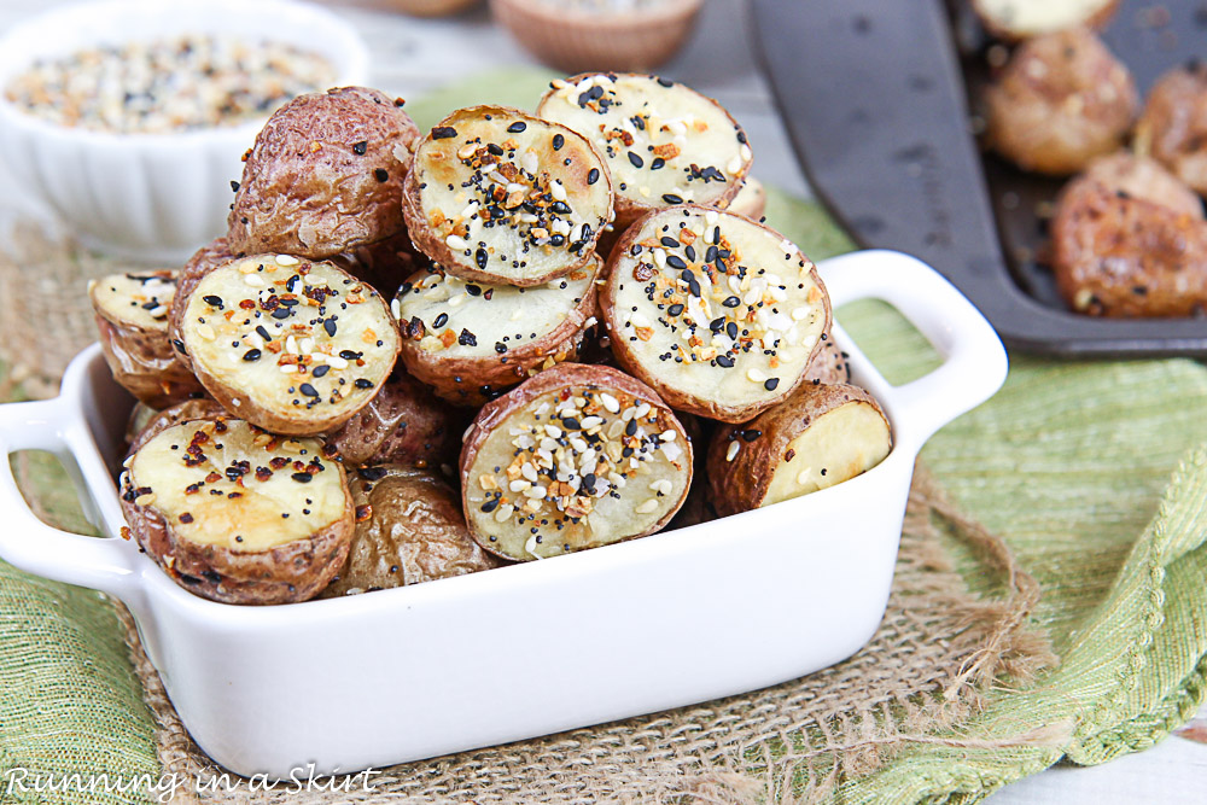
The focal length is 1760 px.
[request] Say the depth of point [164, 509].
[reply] Approximately 31.0 centimeters
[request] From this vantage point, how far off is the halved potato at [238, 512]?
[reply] Approximately 31.0 centimeters
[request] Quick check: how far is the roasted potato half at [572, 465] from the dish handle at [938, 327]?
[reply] Approximately 9.6 centimeters
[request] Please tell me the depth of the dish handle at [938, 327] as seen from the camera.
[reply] Approximately 37.3 centimeters
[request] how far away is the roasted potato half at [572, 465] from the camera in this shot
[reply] Approximately 32.1 centimeters
